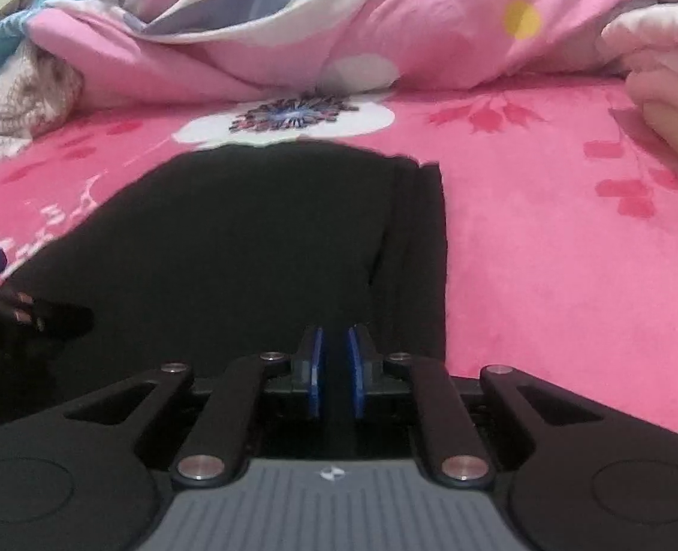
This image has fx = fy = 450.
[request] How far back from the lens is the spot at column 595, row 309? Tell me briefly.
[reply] Maybe 0.184 metres.
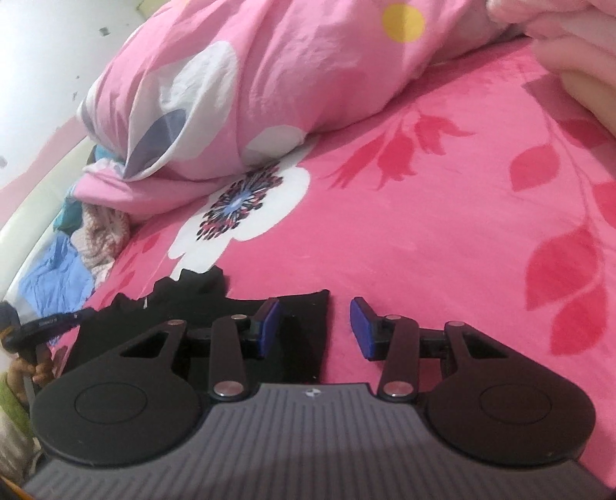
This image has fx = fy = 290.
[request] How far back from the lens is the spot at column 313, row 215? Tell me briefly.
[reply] Maybe 0.251 metres.
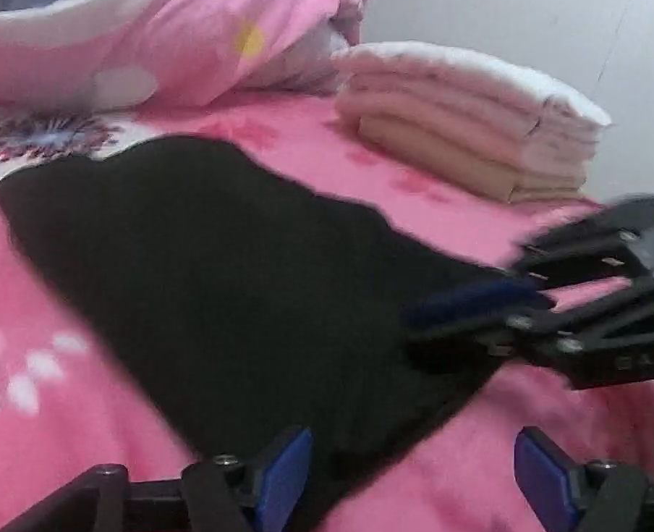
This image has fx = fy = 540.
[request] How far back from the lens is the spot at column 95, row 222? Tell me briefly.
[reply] Maybe 0.256 metres.
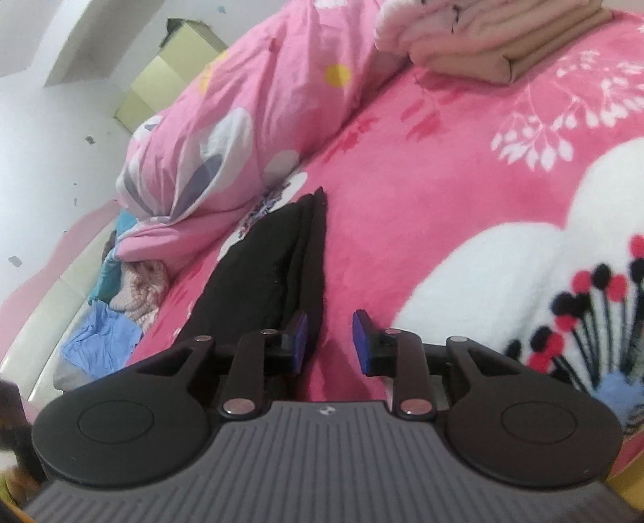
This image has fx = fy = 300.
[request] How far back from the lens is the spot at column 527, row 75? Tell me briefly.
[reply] Maybe 0.215 metres.
